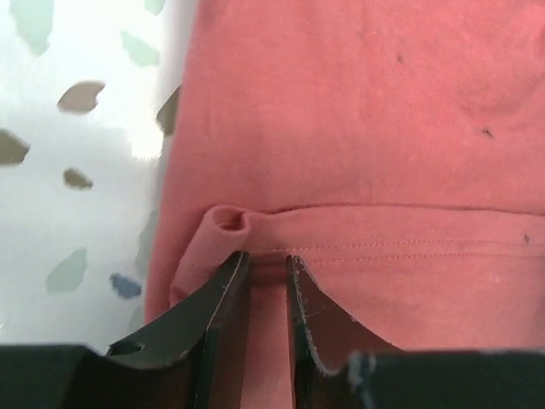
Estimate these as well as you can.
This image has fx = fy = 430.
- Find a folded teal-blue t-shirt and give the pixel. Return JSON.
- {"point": null}
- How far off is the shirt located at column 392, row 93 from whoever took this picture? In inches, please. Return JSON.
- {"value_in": 6.7}
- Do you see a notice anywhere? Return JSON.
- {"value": false}
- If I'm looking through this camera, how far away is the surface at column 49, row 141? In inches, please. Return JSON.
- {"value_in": 5.1}
